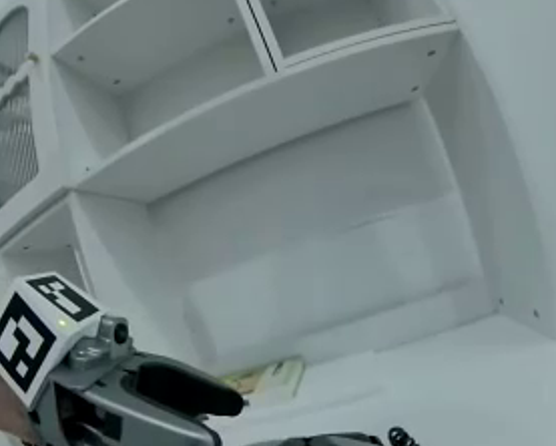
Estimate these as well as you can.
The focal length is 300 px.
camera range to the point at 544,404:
0.218 metres
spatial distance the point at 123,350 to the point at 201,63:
0.698 metres
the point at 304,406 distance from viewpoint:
0.433 metres
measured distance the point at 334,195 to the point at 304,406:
0.418 metres
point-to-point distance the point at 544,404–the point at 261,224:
0.587 metres
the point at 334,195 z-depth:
0.639 metres
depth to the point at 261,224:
0.669 metres
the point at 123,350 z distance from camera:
0.229 metres
